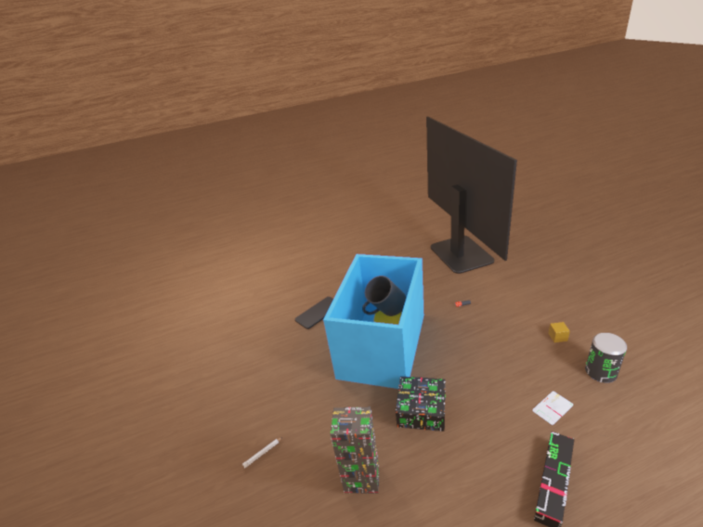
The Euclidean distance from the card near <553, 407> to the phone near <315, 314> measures 74.6 centimeters.
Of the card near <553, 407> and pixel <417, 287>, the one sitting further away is pixel <417, 287>.
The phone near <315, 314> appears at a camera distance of 141.8 centimeters.
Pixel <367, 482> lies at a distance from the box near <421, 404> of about 22.0 centimeters.
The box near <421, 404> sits 101.7 centimeters from the camera.
